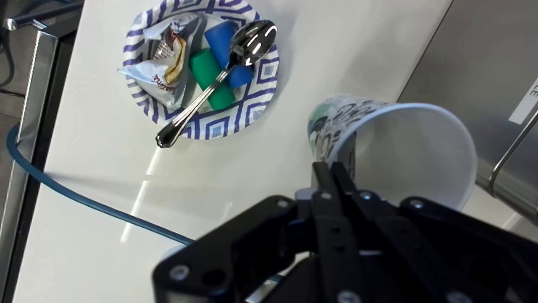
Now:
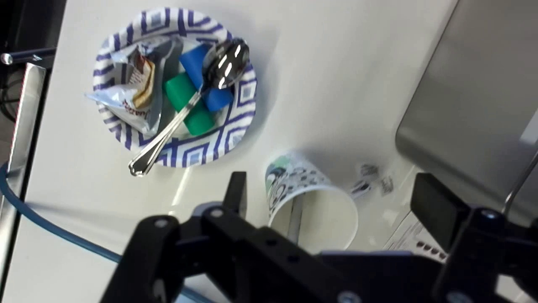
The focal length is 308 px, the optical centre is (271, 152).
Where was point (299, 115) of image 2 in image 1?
[309, 91]
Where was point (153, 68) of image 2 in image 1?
[184, 45]
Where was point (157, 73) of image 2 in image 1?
[186, 50]
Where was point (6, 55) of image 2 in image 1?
[9, 21]
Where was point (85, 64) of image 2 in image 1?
[109, 37]
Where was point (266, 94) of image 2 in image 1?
[282, 72]
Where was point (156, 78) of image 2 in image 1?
[185, 54]
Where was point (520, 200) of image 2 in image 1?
[503, 172]
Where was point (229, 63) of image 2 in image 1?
[259, 43]
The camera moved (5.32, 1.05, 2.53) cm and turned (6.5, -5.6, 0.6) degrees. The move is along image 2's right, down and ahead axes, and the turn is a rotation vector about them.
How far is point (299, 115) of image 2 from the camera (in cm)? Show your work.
Match in image 1: (309, 91)
Lens distortion: small
Without the rotation = (309, 91) rotated by (-6.5, 5.6, -0.6) degrees = (339, 125)
Disparity in x = 339 - 299 = 40 px
Pixels from centre = 339 - 271 = 68 px
Depth = (focal length * move right - pixels from centre * move ahead) / disparity = (308 * 5.32 - 68 * 2.53) / 40 = (1638.56 - 172.04) / 40 = 1466.52 / 40 = 36.7 cm
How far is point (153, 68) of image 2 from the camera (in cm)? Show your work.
Match in image 1: (184, 45)
Lens distortion: small
Without the rotation = (184, 45) rotated by (-6.5, 5.6, -0.6) degrees = (217, 85)
Disparity in x = 217 - 153 = 64 px
Pixels from centre = 217 - 271 = -54 px
Depth = (focal length * move right - pixels from centre * move ahead) / disparity = (308 * 5.32 - (-54) * 2.53) / 64 = (1638.56 - (-136.62)) / 64 = 1775.18 / 64 = 27.7 cm
